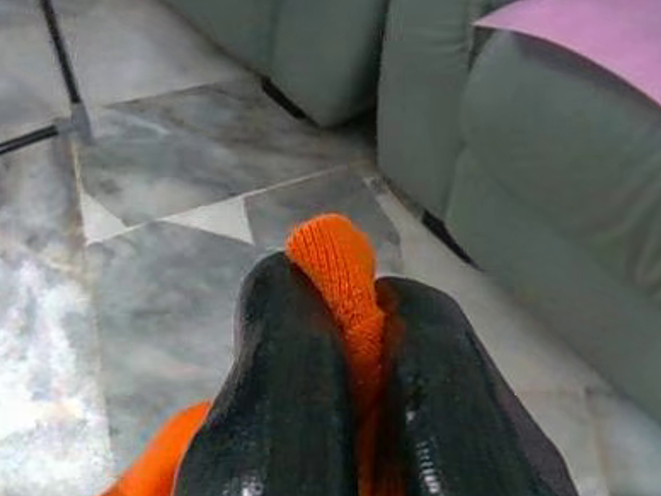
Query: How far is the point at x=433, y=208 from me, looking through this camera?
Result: approx. 1.073 m
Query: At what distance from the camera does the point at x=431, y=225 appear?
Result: approx. 1.129 m
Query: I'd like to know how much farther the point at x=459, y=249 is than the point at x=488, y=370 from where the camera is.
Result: approx. 1.029 m
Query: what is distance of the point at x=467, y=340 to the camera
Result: approx. 0.077 m
